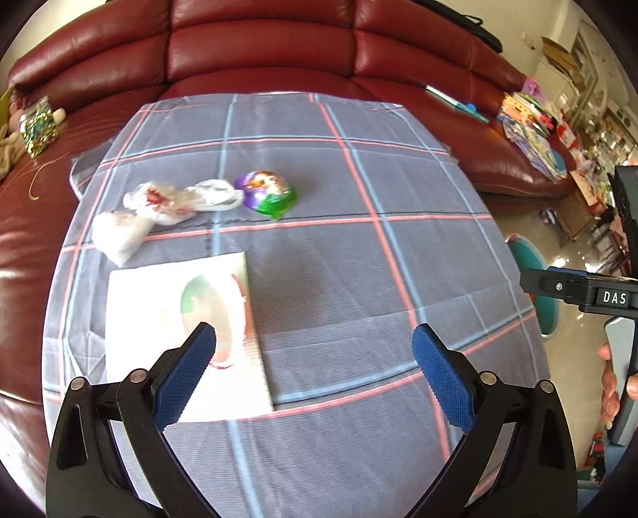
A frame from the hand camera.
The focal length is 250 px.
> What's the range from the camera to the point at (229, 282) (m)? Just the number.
0.169
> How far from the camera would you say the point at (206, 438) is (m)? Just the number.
0.130
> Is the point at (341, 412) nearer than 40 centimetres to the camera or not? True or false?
true
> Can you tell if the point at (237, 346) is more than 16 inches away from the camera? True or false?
false
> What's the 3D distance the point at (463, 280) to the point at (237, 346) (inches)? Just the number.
9.3
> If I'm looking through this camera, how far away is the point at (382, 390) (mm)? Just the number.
168
